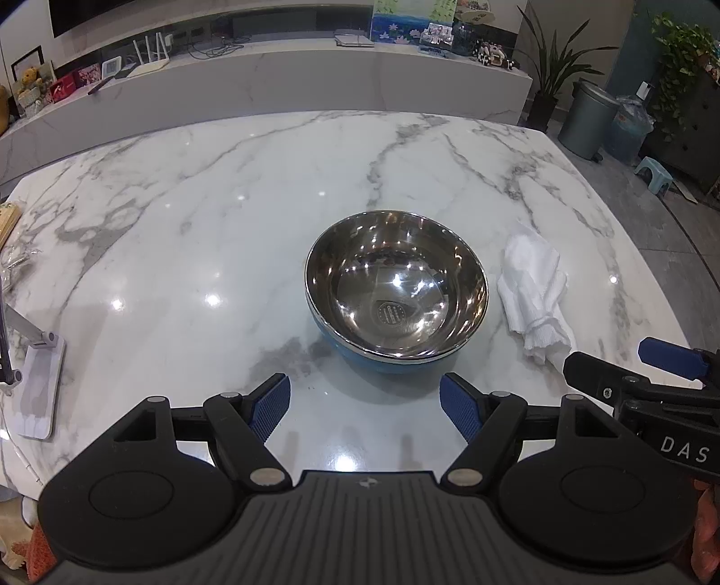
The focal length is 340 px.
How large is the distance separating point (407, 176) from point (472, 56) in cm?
136.4

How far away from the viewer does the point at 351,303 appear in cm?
24.6

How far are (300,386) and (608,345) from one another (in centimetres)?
31.2

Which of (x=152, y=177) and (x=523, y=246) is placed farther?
(x=152, y=177)

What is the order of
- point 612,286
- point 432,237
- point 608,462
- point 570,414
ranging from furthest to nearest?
point 612,286 → point 432,237 → point 570,414 → point 608,462

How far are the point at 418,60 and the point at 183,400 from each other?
1.46 meters

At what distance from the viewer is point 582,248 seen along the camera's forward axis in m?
0.37

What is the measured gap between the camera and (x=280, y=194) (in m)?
0.36

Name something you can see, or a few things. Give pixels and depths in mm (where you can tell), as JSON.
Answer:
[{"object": "phone stand", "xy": [35, 386]}, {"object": "marble table", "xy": [202, 202], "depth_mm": 349}, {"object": "crumpled white cloth", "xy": [535, 293], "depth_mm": 285}, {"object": "steel bowl", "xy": [396, 288], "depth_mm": 262}]

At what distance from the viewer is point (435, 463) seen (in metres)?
0.22

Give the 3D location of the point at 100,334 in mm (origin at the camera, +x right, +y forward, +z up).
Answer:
(-252, 243, -32)

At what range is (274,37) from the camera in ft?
3.89

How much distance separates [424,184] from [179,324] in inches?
12.58

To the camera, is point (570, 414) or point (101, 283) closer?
point (570, 414)

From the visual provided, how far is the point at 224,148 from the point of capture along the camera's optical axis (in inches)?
16.45

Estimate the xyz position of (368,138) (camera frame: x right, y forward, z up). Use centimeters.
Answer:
(0.3, 45.4, 23.8)

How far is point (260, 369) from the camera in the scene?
0.25 metres

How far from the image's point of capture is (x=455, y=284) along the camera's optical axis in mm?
250
